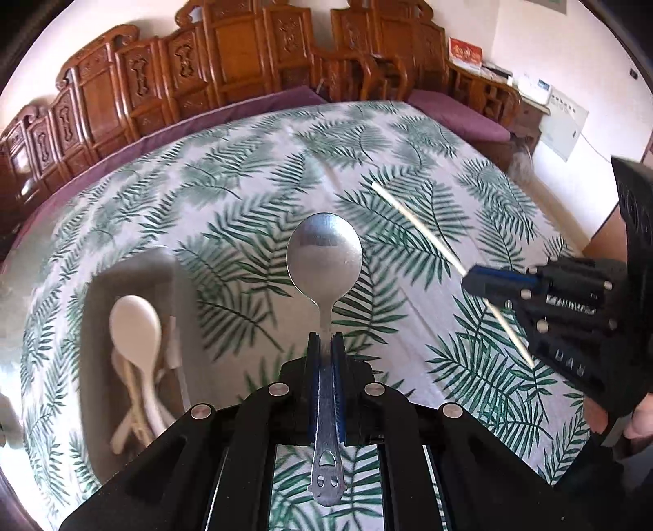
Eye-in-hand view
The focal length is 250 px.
Depth check: which is nearer the camera, the spot at column 289, row 452 or the spot at column 163, row 240? Format: JSON
Answer:
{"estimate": "spot at column 289, row 452"}
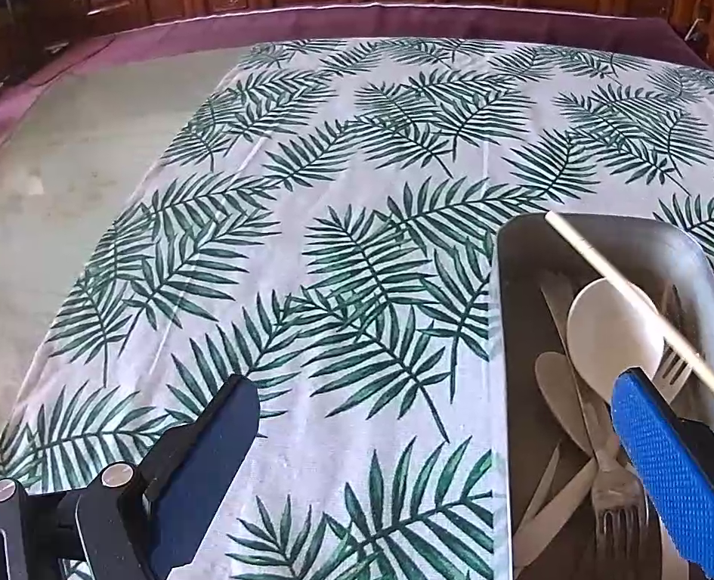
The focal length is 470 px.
Depth check: which is nearer the camera, the spot at column 580, row 428 or the spot at column 213, row 267? Format: JSON
Answer:
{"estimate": "spot at column 580, row 428"}
